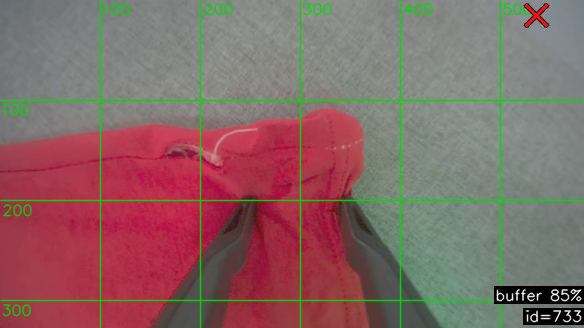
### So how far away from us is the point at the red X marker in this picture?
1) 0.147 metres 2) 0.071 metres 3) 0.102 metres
3)

